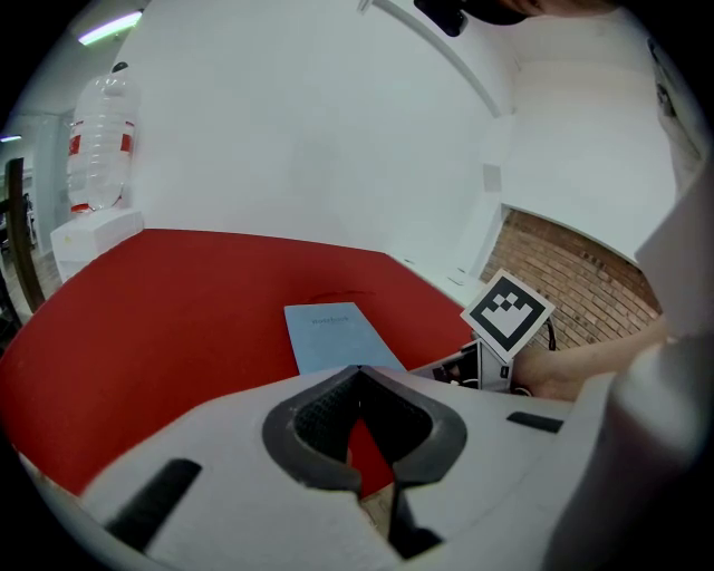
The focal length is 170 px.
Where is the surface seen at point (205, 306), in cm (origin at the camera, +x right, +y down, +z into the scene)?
(-26.5, 3.8, 23.5)

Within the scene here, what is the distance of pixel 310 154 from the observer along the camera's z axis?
1.889 feet

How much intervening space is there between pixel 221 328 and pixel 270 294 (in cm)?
12.5

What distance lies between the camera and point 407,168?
78.7 cm

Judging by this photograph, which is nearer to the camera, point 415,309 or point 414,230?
point 415,309

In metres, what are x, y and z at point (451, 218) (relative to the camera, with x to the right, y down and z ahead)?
(0.699, -0.498, 1.111)

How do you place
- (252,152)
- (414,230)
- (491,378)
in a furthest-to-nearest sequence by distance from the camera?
(414,230) → (252,152) → (491,378)

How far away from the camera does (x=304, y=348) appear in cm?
22.7

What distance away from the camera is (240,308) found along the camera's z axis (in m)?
0.263

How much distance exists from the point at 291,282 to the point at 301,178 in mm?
495

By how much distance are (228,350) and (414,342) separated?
32.1 centimetres

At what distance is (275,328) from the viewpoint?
252 mm

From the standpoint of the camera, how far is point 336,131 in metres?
0.562

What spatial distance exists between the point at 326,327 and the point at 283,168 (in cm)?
65.2

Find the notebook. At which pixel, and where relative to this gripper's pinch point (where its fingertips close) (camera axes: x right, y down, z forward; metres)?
(336, 335), offset (-0.043, 0.030, 0.161)

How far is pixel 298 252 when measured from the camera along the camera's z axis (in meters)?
0.585

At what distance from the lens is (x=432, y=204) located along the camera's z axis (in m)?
0.975
